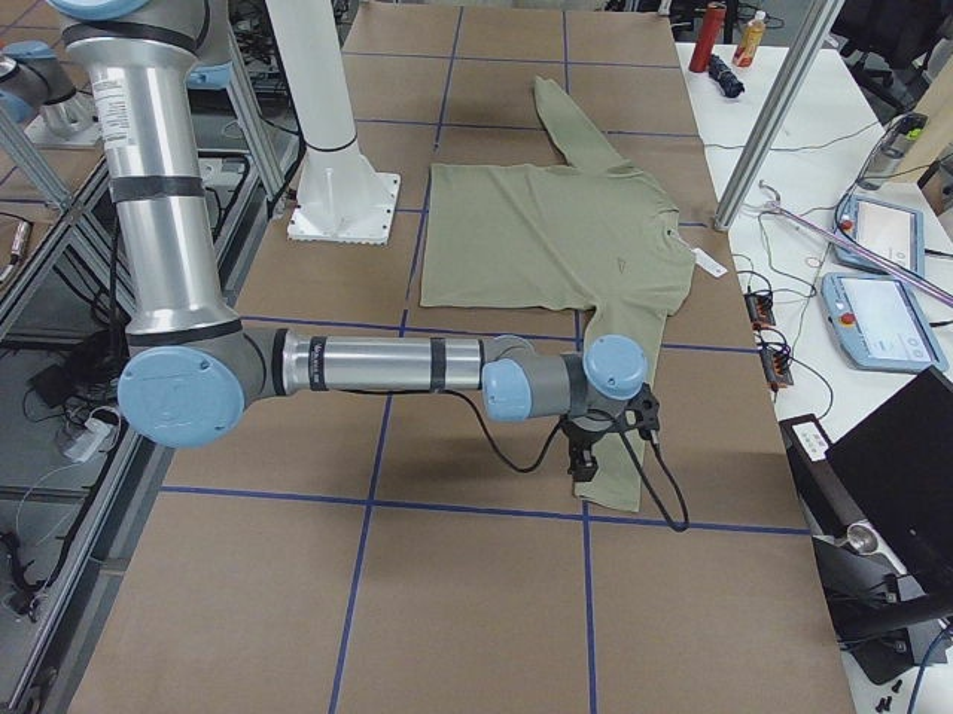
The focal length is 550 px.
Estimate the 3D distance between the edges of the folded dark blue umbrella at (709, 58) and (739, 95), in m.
0.23
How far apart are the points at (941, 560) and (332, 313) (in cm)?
120.7
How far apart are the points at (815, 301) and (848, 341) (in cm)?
14.9
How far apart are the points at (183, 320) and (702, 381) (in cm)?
99.9
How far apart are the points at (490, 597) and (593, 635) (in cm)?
17.6
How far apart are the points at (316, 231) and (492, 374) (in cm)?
93.0
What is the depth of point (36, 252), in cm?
143.6
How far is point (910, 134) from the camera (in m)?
1.55
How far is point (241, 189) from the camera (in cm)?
259.6
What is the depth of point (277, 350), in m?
0.72
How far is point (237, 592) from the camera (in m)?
0.93
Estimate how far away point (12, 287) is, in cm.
137.2
